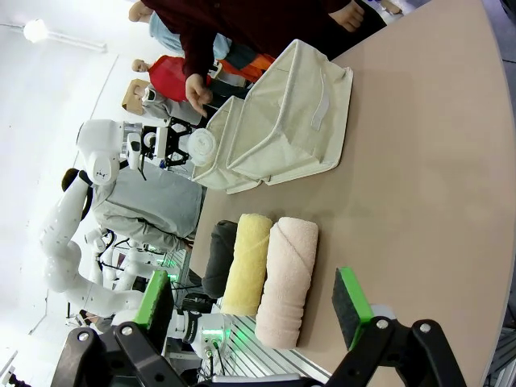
[INFO] the pink towel at pixel x=293, y=242_width: 7.2 cm
[INFO] camera-nearest of the yellow towel at pixel x=243, y=294 and the dark grey towel at pixel x=224, y=231: the yellow towel
